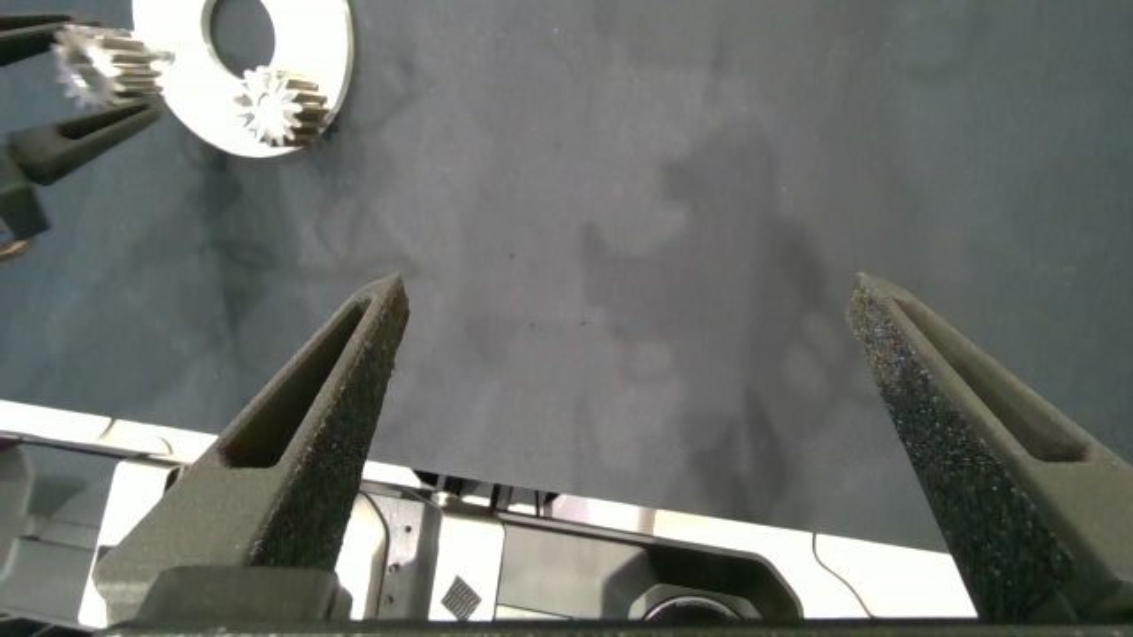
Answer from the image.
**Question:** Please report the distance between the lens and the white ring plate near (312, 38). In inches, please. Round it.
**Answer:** 13

